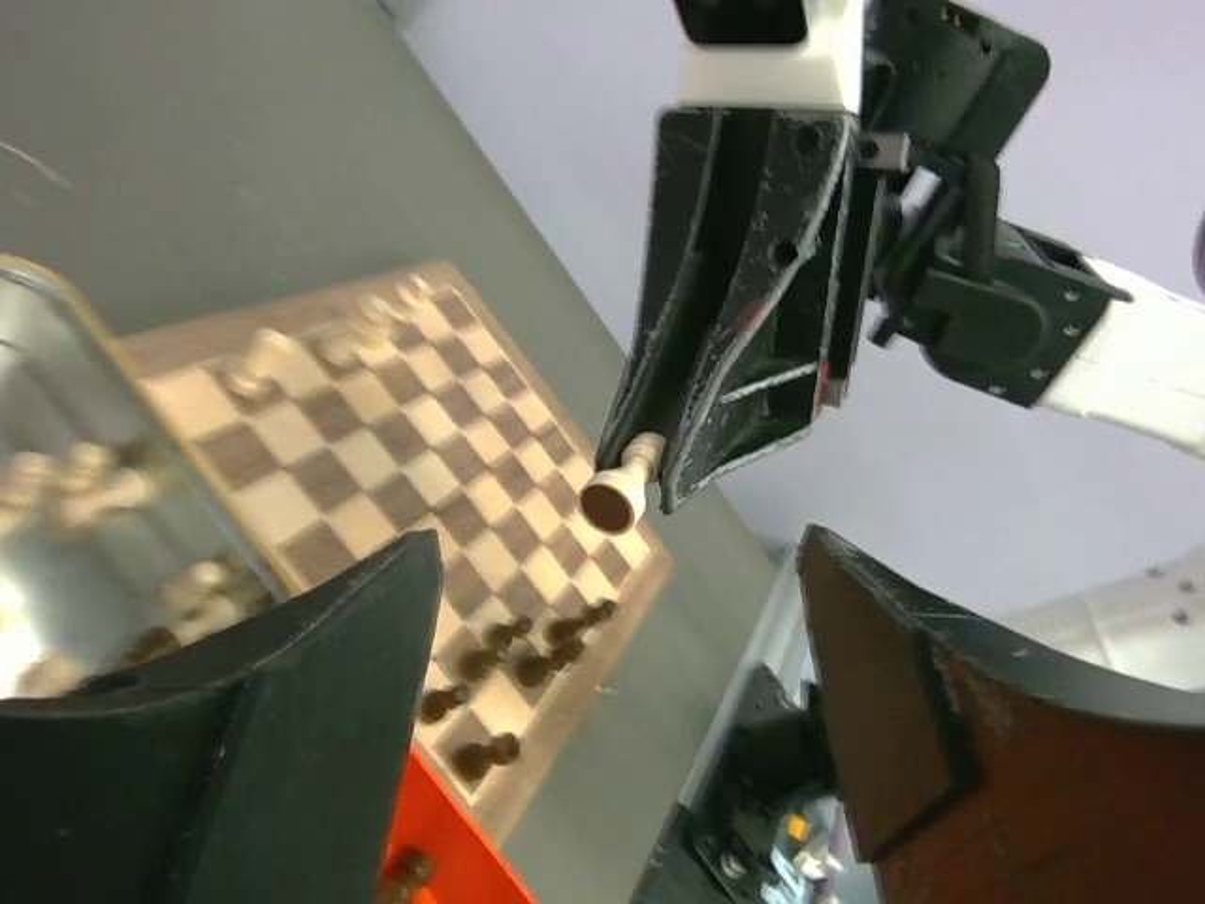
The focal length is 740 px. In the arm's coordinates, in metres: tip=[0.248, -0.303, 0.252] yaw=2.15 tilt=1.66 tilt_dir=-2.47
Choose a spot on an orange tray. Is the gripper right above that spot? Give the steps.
Orange tray: at (433, 823)
Going straight down, the gripper lands at: (165, 845)
Offset right in the image ≈ 0.089 m
Offset up in the image ≈ 0.022 m
Image right, in the arm's axes = (cos(yaw), sin(yaw)) = (cos(2.15), sin(2.15)) = (-0.547, 0.837)
Image up, in the arm's axes = (-sin(yaw), cos(yaw)) = (-0.837, -0.547)
Move = offset right * image right + offset up * image up = 0.089 * (-0.547, 0.837) + 0.022 * (-0.837, -0.547) = (-0.067, 0.062) m
Target = tip + move = (0.248, -0.303) + (-0.067, 0.062) = (0.181, -0.241) m
Distance to move = sqrt((-0.067)^2 + 0.062^2) = 0.091 m
Lined up (within 0.02 m)? 0.091 >= 0.02, so no
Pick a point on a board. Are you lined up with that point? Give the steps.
Board: at (441, 434)
Going straight down, the gripper lands at: (165, 845)
Offset right in the image ≈ 0.046 m
Offset up in the image ≈ 0.238 m
Image right, in the arm's axes = (cos(yaw), sin(yaw)) = (cos(2.15), sin(2.15)) = (-0.547, 0.837)
Image up, in the arm's axes = (-sin(yaw), cos(yaw)) = (-0.837, -0.547)
Move = offset right * image right + offset up * image up = 0.046 * (-0.547, 0.837) + 0.238 * (-0.837, -0.547) = (-0.224, -0.092) m
Target = tip + move = (0.248, -0.303) + (-0.224, -0.092) = (0.024, -0.395) m
Distance to move = sqrt((-0.224)^2 + (-0.092)^2) = 0.242 m
Lined up (within 0.02 m)? 0.242 >= 0.02, so no
